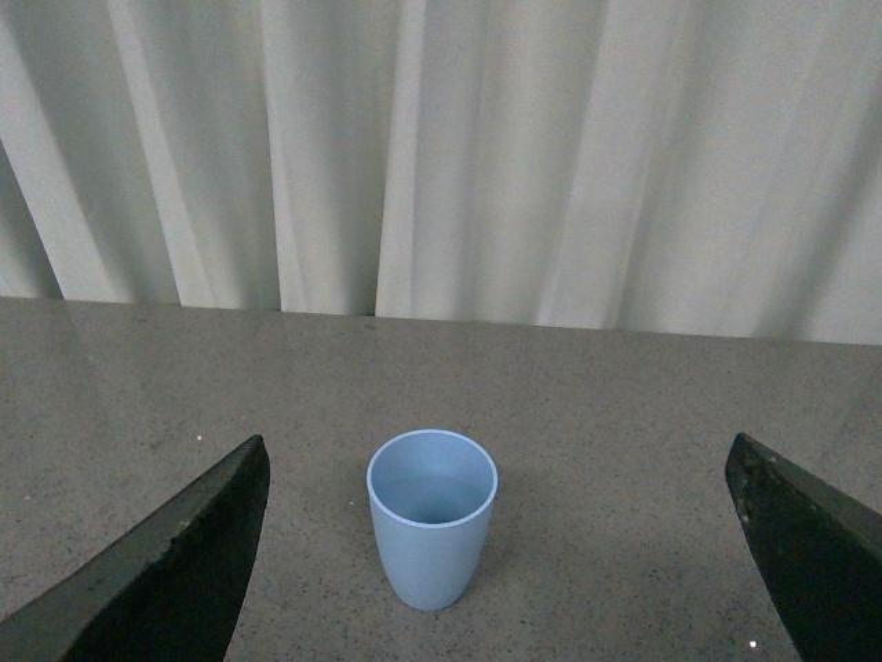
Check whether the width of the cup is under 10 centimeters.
yep
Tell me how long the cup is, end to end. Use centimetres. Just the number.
11.5
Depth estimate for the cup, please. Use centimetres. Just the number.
38.8
